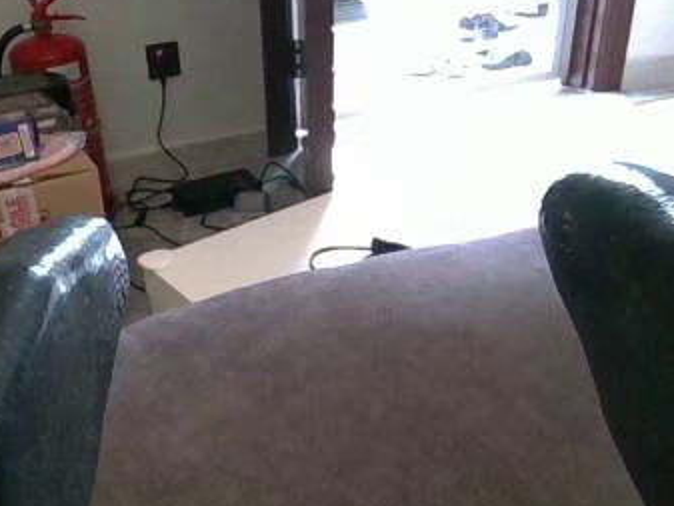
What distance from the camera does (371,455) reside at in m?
0.400

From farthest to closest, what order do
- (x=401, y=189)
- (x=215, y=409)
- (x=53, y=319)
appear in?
(x=401, y=189)
(x=215, y=409)
(x=53, y=319)

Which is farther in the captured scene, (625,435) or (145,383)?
(145,383)

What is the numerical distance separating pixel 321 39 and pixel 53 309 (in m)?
1.017

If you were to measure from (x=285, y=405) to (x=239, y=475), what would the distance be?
0.150 ft

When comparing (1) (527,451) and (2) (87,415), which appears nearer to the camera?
(2) (87,415)

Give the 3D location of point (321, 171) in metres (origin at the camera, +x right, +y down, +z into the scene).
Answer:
(-0.024, -0.114, 1.124)

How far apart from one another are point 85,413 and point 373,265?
0.467 metres

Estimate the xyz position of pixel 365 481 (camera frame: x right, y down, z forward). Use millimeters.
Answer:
(13, 113, 392)

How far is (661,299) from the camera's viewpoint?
7.7 centimetres

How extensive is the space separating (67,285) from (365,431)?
1.140ft

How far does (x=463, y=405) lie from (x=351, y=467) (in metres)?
0.075

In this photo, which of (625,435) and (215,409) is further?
(215,409)

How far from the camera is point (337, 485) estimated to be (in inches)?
15.25

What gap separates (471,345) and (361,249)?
528 mm

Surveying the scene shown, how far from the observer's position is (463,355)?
0.454 meters

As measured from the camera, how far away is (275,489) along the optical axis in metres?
0.381

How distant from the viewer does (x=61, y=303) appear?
72 millimetres

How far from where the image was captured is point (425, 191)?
113.1 cm

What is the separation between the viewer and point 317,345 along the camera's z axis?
44.5 cm

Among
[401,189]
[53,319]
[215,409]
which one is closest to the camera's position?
[53,319]

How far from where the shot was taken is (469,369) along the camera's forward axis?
44.7 centimetres

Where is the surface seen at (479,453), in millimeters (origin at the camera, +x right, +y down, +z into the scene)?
(73, 105, 416)
